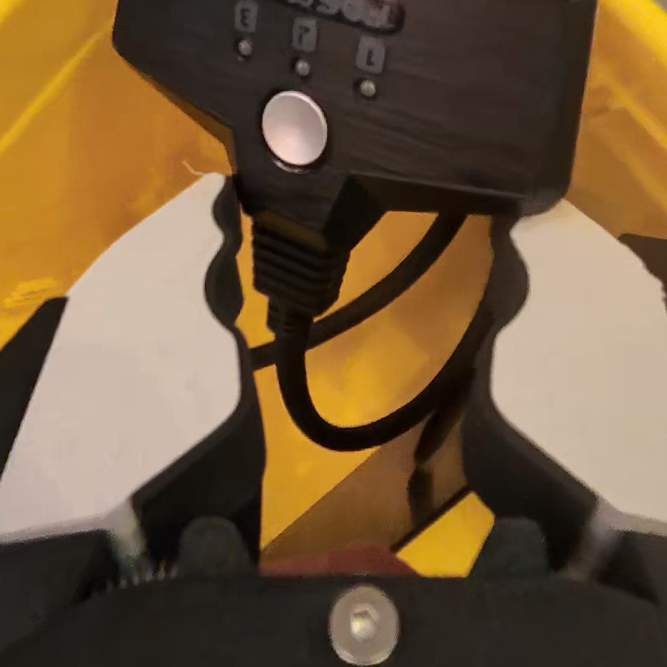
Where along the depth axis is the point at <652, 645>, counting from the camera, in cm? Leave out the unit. 5.2
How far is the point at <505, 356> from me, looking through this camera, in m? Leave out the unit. 0.080
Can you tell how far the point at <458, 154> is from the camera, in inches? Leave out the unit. 3.6
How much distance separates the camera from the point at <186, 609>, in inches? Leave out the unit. 2.2
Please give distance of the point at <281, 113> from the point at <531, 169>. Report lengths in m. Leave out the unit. 0.046
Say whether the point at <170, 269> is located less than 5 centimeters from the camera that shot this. no
